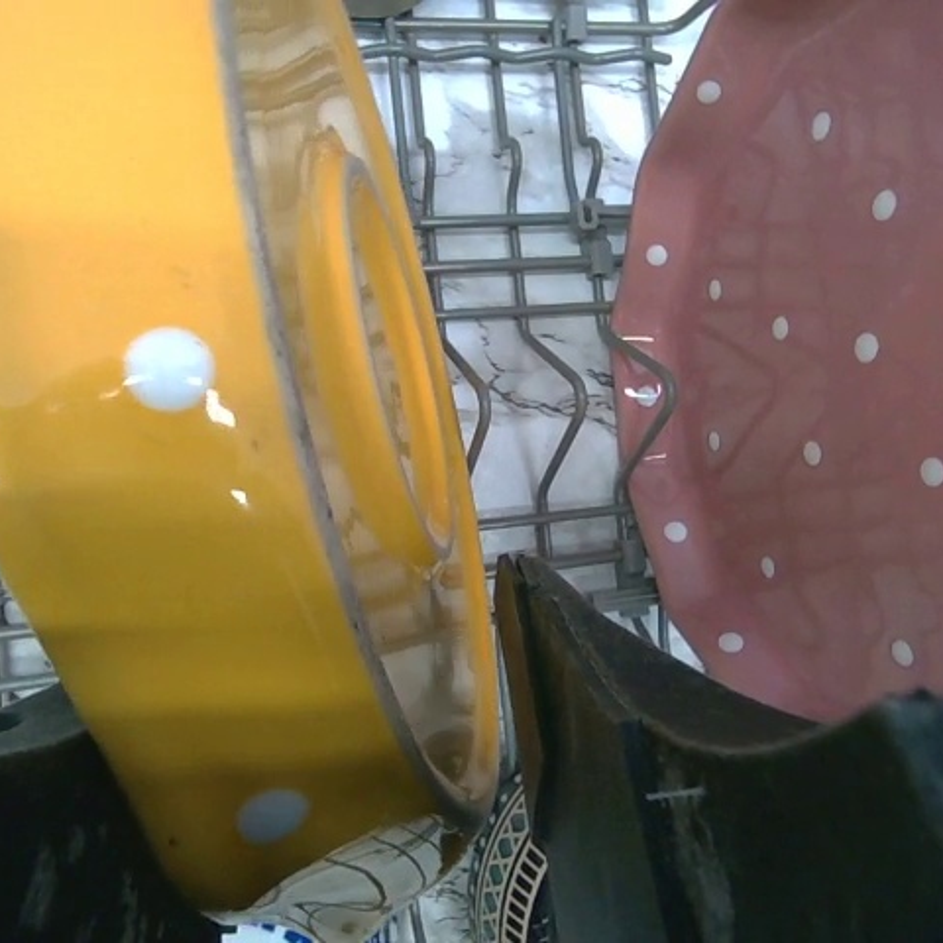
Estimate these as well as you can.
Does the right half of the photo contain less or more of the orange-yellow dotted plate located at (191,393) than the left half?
less
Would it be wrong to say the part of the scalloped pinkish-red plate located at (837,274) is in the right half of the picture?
no
